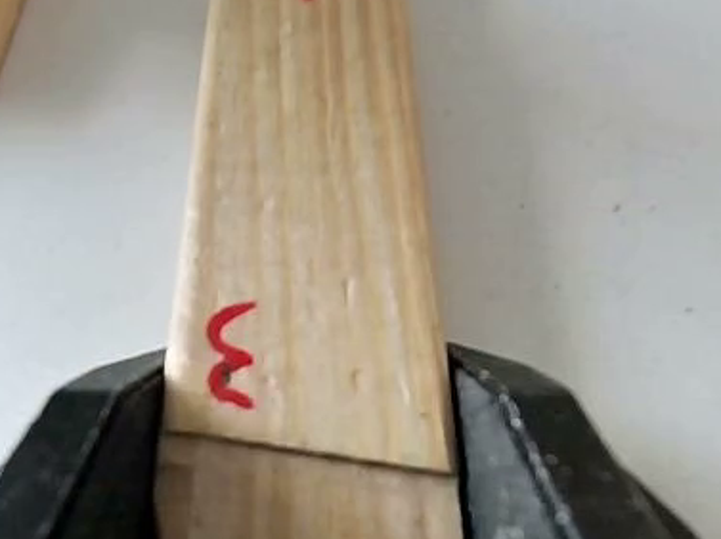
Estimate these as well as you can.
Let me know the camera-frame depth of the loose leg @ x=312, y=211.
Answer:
~9.4 centimeters
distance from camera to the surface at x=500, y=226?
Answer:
~11.4 centimeters
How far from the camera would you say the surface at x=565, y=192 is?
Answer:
~11.8 centimeters
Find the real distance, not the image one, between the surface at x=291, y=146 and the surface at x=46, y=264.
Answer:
~5.6 centimeters
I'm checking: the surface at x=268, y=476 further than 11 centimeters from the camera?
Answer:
no
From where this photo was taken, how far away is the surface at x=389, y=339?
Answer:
~8.4 centimeters
